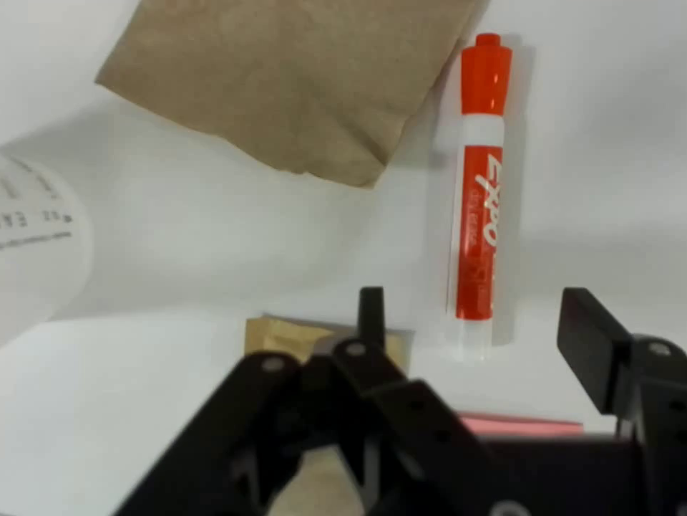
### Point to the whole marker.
(479,216)

